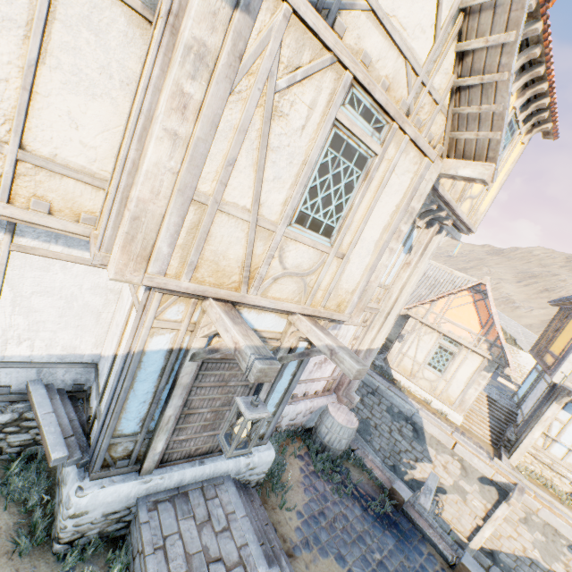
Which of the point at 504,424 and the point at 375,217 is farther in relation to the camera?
the point at 504,424

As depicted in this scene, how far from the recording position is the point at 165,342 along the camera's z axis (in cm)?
359

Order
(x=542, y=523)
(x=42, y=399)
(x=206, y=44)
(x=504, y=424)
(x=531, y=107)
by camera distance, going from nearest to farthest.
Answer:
(x=206, y=44), (x=42, y=399), (x=531, y=107), (x=542, y=523), (x=504, y=424)

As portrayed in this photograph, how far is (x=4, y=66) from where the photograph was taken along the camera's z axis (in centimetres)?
260

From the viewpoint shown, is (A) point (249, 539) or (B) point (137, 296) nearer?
(B) point (137, 296)

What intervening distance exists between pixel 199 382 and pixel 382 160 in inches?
157

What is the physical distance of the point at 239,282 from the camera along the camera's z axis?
11.6 feet

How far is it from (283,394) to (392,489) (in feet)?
14.2

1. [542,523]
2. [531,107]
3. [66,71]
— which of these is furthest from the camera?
[542,523]

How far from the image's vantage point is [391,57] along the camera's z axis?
3.55 metres

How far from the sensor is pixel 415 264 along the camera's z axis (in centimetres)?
777

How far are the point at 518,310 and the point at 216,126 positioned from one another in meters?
94.9

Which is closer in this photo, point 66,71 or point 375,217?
point 66,71

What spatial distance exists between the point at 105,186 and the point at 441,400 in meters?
15.4

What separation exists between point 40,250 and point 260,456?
4.92m

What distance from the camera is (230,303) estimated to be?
3545mm

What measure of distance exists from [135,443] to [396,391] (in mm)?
11869

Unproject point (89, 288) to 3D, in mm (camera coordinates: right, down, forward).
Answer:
(-2942, 34, 4289)

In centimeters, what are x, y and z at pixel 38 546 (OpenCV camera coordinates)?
(-327, 345, 379)

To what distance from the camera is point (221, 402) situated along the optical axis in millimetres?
4504

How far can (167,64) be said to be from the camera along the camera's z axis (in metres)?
2.48

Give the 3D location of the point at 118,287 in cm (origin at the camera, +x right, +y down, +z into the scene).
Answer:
(-263, 2, 450)

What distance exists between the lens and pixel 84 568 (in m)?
3.78
